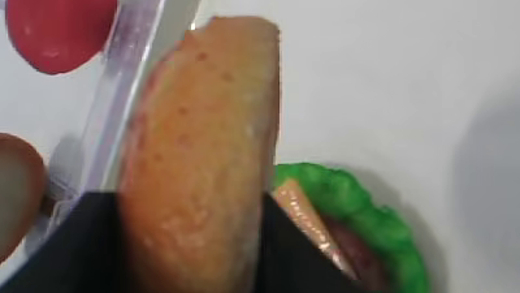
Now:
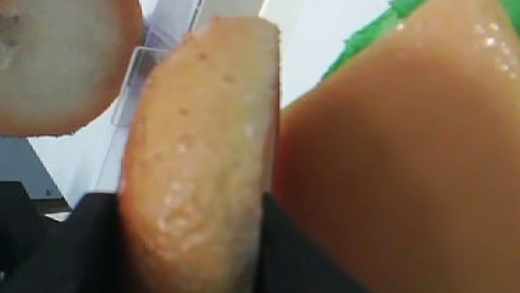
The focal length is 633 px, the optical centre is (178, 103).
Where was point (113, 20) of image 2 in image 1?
[27, 180]
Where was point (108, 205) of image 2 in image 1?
on the gripper
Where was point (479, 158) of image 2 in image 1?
hidden
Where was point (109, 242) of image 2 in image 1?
on the gripper
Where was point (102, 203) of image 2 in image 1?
on the gripper
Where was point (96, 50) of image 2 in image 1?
[15, 204]
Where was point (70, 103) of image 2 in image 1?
out of view
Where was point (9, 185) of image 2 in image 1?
out of view
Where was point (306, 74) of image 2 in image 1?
hidden
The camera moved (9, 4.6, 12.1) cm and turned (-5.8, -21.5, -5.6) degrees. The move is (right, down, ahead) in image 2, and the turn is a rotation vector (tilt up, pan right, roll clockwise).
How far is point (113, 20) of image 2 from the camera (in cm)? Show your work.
Same point in image 1: (27, 180)
Lens distortion: small
With the camera's turn undone = (27, 180) rotated by (5.8, 21.5, 5.6) degrees = (264, 111)
Disparity in x = 264 - 113 = 151 px
Pixels from centre = 264 - 178 = 86 px
Depth = (focal length · move right - pixels from centre · move ahead) / disparity = (633 · 9 - 86 · 12.1) / 151 = (5697 - 1040.6) / 151 = 4656.4 / 151 = 30.8 cm
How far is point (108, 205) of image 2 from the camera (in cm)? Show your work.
Same point in image 1: it moves with the camera, so can't triangulate
Estimated depth ≈ 11.1 cm
